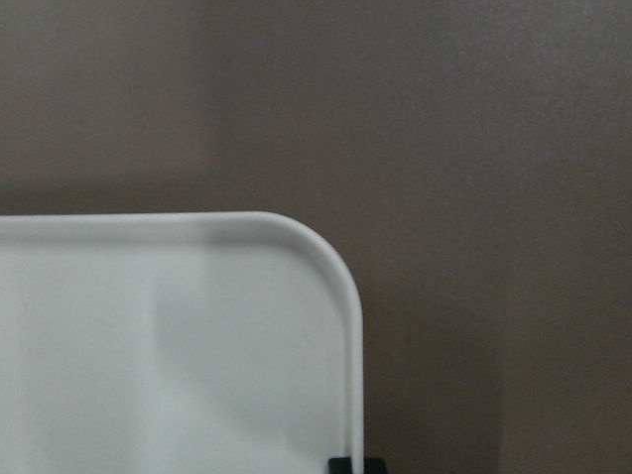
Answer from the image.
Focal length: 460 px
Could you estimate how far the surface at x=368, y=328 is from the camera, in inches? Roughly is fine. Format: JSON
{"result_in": 7}
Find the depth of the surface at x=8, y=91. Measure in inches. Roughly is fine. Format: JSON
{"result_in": 9}
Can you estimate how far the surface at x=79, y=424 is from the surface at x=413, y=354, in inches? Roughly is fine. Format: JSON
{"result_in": 5}
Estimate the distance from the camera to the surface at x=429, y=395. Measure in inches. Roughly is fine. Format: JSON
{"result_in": 7}
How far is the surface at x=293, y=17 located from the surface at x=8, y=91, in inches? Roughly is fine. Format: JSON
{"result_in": 6}
